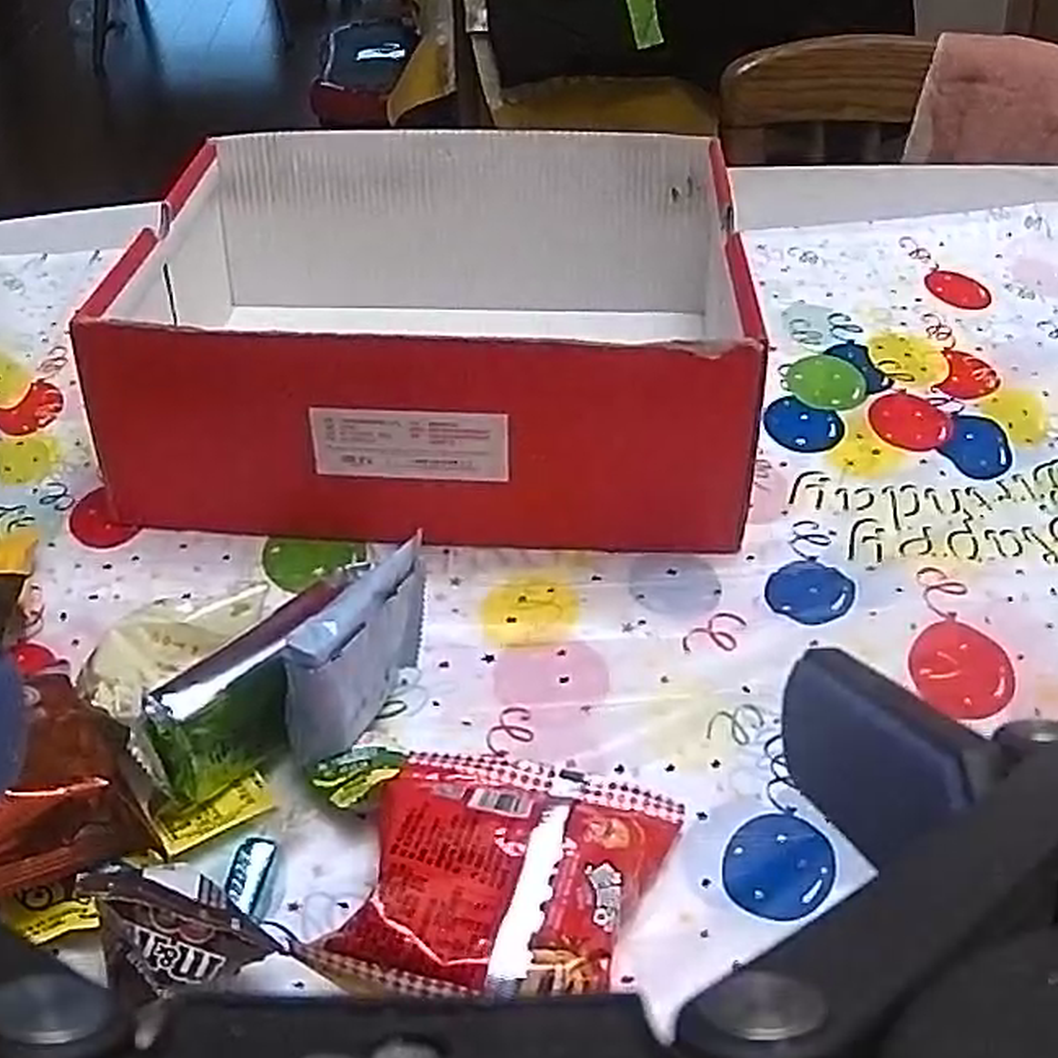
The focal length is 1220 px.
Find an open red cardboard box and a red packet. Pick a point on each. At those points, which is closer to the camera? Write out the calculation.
Open red cardboard box: pixel (421, 442), depth ≈ 49.5 cm
Red packet: pixel (519, 882), depth ≈ 34.3 cm
Compare the depths: 34.3 < 49.5
Closer: red packet
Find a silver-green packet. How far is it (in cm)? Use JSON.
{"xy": [274, 687], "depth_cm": 41.0}
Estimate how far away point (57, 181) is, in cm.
282.3
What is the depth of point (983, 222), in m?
0.750
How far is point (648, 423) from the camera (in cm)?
47.5
